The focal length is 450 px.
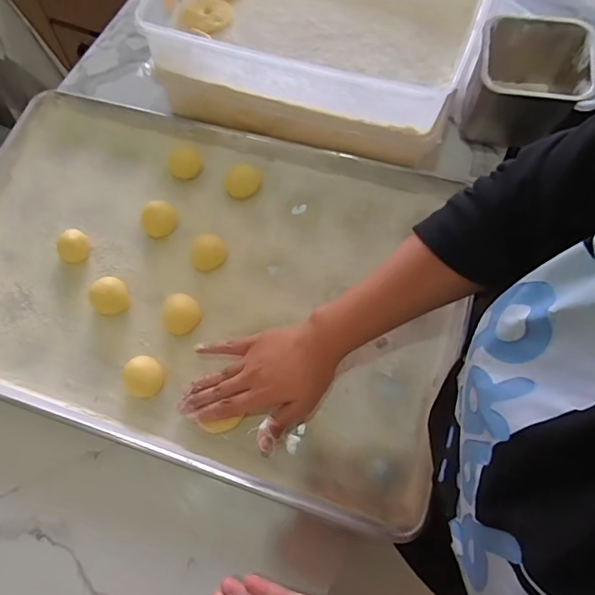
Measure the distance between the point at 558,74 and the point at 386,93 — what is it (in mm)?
263

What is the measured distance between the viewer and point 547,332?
0.803 feet

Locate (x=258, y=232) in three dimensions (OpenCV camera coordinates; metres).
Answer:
(-0.049, -0.076, 0.538)

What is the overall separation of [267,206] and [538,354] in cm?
37.6

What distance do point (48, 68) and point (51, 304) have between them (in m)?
0.902

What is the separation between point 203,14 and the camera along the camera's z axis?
0.574 metres

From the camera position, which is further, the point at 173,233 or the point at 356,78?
the point at 173,233

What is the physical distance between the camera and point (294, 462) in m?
0.446

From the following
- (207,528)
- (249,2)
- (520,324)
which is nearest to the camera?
(520,324)

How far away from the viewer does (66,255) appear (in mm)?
504

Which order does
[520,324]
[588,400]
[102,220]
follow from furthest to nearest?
1. [102,220]
2. [520,324]
3. [588,400]

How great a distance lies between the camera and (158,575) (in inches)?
15.58

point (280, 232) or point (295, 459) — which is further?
point (280, 232)

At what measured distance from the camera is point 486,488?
24.1 cm

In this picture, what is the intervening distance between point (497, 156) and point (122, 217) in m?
0.469

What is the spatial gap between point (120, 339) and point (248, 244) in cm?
18.5

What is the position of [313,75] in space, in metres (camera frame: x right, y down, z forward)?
(0.013, -0.227, 0.483)

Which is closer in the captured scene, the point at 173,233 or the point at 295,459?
the point at 295,459

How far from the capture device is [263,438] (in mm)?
412

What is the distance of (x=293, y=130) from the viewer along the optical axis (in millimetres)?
557

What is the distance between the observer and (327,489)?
17.12 inches

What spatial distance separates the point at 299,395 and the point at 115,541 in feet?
0.760

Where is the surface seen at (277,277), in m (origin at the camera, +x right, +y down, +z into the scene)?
(-0.025, -0.022, 0.519)
